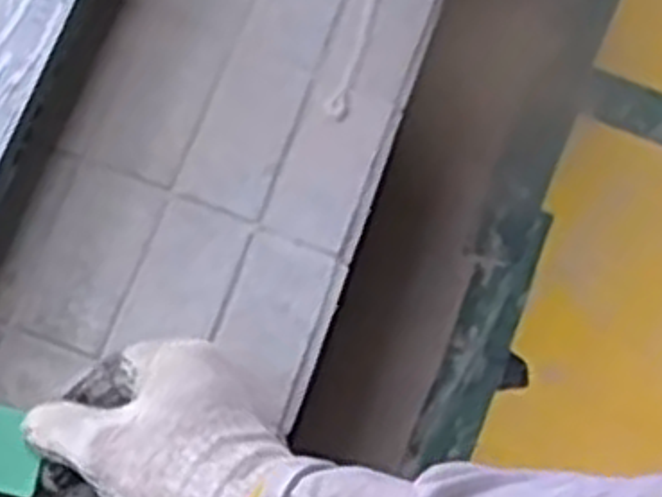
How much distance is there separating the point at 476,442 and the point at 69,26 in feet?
1.15

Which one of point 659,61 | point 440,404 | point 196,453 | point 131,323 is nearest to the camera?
point 196,453

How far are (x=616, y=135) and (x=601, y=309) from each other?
126 mm

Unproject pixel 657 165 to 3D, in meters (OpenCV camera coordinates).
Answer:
(0.219, -0.055, 0.838)

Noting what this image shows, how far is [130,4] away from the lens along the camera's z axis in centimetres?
67.0

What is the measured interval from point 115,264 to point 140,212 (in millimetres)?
32

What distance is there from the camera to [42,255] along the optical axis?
61.1cm

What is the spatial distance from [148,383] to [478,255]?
0.34 m

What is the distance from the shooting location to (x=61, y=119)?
2.083 feet

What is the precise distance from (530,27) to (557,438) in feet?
0.93

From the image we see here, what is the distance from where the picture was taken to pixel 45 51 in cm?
59.9

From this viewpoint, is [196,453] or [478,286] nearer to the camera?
[196,453]

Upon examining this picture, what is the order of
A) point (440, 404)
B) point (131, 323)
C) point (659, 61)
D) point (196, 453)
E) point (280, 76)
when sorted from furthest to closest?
point (659, 61) → point (440, 404) → point (280, 76) → point (131, 323) → point (196, 453)

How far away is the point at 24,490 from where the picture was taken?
21.42 inches

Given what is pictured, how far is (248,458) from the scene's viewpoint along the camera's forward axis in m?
0.49

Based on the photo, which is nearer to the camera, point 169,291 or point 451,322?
point 169,291

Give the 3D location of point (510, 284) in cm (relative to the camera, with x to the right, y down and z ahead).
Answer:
(11.5, 2.4, 79.2)

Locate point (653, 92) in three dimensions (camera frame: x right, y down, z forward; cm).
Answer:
(22.1, -10.7, 85.8)

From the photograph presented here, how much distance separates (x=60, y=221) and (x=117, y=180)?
3.8 cm

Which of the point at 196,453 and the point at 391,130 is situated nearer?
the point at 196,453

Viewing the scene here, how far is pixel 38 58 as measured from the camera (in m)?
0.60

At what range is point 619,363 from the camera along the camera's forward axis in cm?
78.6

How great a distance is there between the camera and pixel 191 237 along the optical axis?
2.053 ft
